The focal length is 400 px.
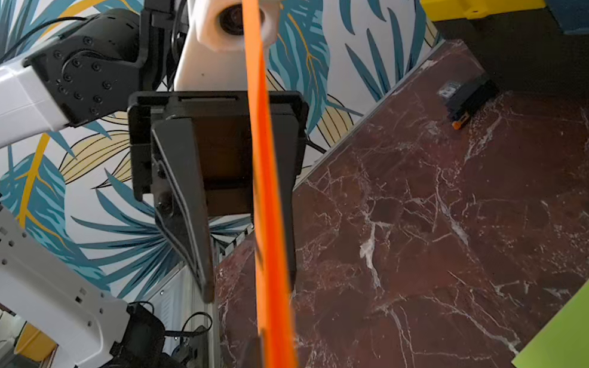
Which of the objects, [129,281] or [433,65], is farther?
[129,281]

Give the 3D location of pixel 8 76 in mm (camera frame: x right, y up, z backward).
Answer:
(-211, 74, -274)

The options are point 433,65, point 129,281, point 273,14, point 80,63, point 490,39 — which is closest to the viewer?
point 273,14

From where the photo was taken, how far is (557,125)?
431 mm

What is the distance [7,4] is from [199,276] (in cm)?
63.9

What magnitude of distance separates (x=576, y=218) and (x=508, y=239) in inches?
2.20

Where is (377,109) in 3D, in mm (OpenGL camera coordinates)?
(139, 124, -692)

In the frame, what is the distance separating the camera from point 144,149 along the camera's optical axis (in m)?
0.220

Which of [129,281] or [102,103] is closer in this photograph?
[102,103]

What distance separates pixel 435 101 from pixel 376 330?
316 mm

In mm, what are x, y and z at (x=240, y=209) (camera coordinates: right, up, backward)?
(-34, -13, -244)

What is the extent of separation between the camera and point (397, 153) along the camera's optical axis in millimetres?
581

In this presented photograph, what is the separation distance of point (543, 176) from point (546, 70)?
10.2 cm

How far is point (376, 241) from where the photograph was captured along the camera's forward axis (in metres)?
0.510

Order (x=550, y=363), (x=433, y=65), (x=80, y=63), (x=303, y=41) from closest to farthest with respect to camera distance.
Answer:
(x=80, y=63)
(x=550, y=363)
(x=433, y=65)
(x=303, y=41)

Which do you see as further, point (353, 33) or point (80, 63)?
point (353, 33)

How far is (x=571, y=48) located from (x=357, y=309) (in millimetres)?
318

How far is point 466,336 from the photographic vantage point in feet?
1.230

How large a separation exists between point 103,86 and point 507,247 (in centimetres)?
37.0

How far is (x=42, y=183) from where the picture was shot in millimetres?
708

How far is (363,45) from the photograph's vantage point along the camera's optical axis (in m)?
0.726

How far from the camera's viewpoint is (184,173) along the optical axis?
0.592ft

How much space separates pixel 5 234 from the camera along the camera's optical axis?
398 millimetres
